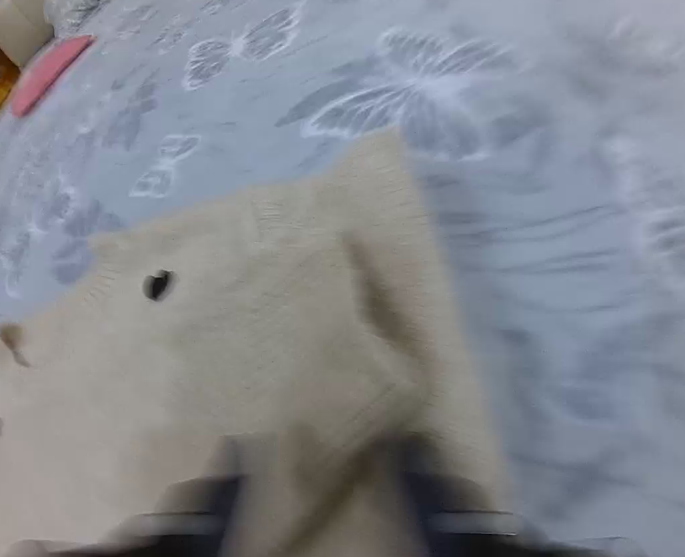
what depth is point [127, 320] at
8.3 in

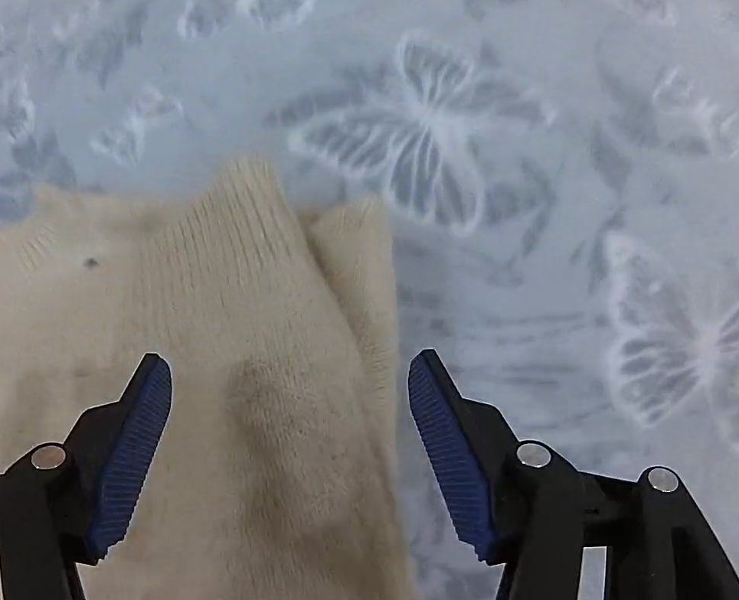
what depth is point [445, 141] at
9.0 in

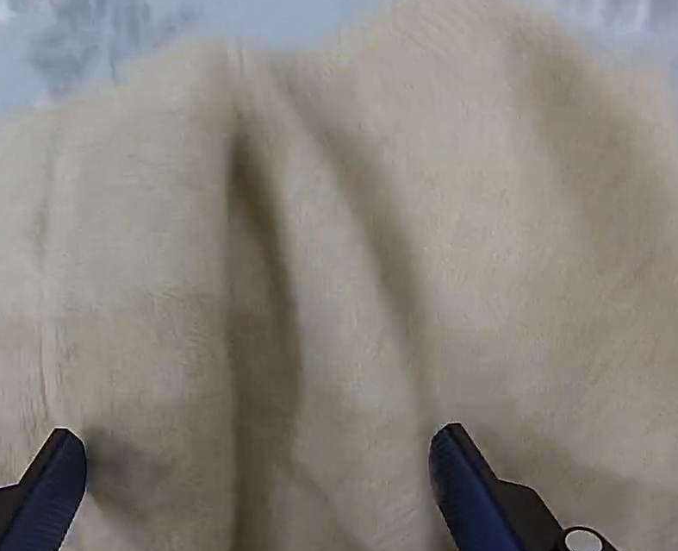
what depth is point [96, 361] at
4.3 in

